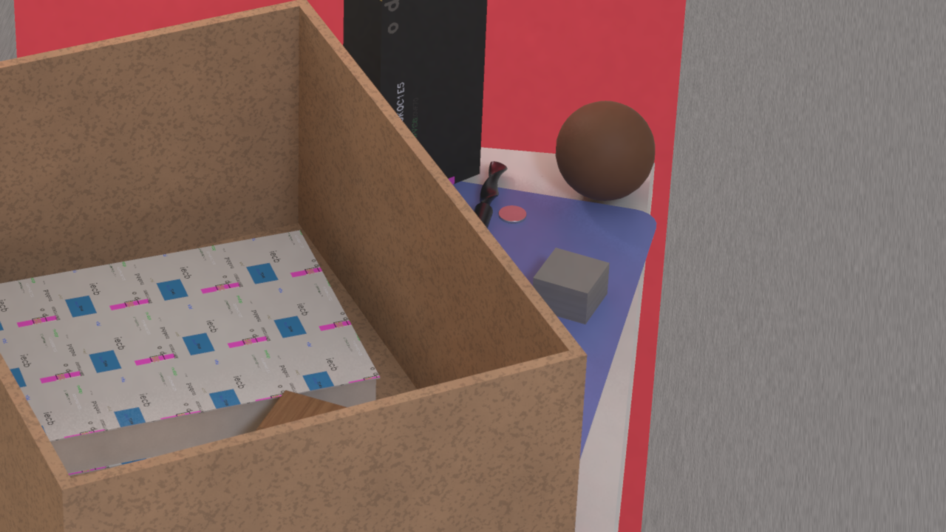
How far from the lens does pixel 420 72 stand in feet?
7.064

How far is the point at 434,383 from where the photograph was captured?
2.010 m

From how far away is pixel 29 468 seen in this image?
1.748 metres

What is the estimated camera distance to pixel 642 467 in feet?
9.317

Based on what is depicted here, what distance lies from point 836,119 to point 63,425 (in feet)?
5.651

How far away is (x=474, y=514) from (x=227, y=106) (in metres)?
0.394

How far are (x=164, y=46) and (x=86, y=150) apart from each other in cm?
8.4

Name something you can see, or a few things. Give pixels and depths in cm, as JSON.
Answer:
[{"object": "ball", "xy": [605, 151], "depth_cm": 217.4}]

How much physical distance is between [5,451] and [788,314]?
1562 millimetres

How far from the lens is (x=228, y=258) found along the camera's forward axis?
6.873 ft

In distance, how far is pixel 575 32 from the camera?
2593 mm

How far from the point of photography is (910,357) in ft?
10.496

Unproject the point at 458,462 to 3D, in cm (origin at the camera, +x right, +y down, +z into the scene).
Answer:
(-0.8, 10.7, 180.3)

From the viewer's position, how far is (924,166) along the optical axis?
136.56 inches

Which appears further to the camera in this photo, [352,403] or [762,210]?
[762,210]

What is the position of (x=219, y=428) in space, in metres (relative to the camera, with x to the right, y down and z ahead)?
(-0.152, 0.097, 1.983)

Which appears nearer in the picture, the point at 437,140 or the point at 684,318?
the point at 437,140

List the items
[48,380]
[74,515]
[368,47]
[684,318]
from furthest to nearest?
[684,318] → [368,47] → [48,380] → [74,515]
